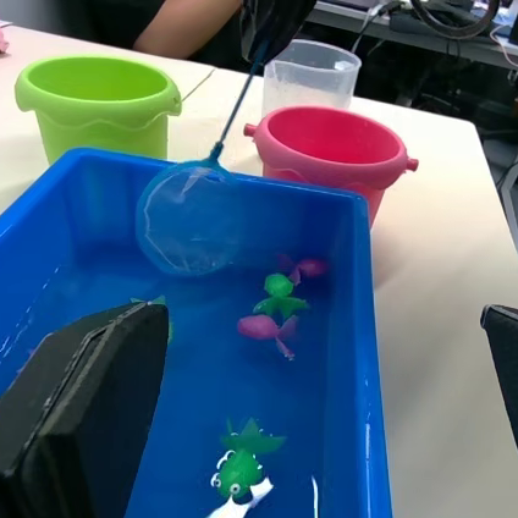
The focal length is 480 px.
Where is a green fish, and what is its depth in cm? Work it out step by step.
Location: (238, 473)
Edge pixels: (220, 493), (258, 428)
Size in pixels = √((258 - 220)² + (493 - 428)²) = 75 px
Actual size ≈ 3.7 cm
Depth = focal length × actual size / size in pixels = 480 × 3.7 / 75 = 23.7 cm
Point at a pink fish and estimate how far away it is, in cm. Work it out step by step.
Location: (260, 326)
Edge pixels: (240, 333), (289, 337)
Size in pixels = √((289 - 240)² + (337 - 333)²) = 49 px
Actual size ≈ 3.0 cm
Depth = focal length × actual size / size in pixels = 480 × 3.0 / 49 = 29.4 cm
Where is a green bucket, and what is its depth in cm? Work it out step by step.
Location: (103, 103)
Edge pixels: (33, 111), (180, 104)
Size in pixels = √((180 - 33)² + (111 - 104)²) = 147 px
Actual size ≈ 11.2 cm
Depth = focal length × actual size / size in pixels = 480 × 11.2 / 147 = 36.6 cm
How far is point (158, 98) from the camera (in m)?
0.384
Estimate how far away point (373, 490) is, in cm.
16.7
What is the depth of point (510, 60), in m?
1.013
